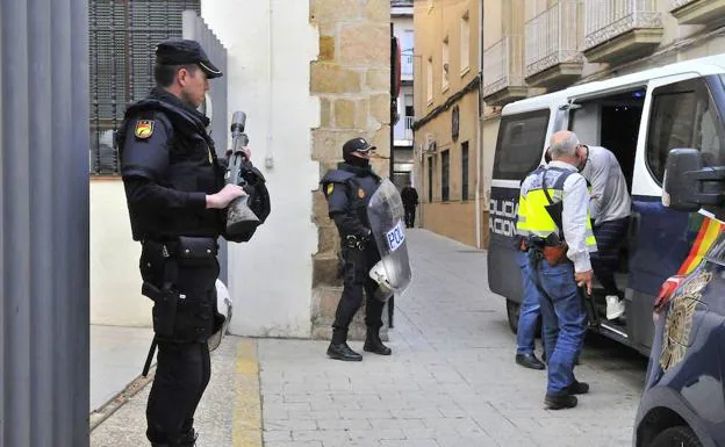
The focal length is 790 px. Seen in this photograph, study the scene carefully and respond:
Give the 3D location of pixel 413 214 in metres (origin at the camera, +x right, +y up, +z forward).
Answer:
(1.75, 0.32, 27.45)

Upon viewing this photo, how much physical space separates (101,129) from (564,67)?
925 cm

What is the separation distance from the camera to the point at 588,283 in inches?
202

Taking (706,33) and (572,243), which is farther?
(706,33)

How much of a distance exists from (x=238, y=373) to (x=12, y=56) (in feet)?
11.8

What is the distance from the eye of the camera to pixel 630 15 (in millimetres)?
11141

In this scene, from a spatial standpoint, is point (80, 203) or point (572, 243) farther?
point (572, 243)

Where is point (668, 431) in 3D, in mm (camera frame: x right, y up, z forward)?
(1054, -716, 2723)

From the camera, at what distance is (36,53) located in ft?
9.34

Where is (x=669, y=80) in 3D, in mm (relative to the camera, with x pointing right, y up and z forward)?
(2141, 996, 5512)

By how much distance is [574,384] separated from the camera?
5512 mm

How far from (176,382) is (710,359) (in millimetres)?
2007

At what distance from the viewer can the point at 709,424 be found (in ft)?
7.82

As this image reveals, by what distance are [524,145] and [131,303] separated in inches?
153

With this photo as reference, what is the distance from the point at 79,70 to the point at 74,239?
685 mm

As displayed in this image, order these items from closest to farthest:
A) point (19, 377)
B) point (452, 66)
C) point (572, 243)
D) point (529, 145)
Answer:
point (19, 377)
point (572, 243)
point (529, 145)
point (452, 66)

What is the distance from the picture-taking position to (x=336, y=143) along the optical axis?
7043mm

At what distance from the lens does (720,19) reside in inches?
372

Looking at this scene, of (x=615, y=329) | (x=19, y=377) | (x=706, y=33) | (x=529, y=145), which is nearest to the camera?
(x=19, y=377)

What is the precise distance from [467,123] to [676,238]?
15378 mm

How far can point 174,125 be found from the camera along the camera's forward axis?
3.13 meters

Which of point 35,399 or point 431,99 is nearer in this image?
point 35,399

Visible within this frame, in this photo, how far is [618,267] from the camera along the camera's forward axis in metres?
6.32
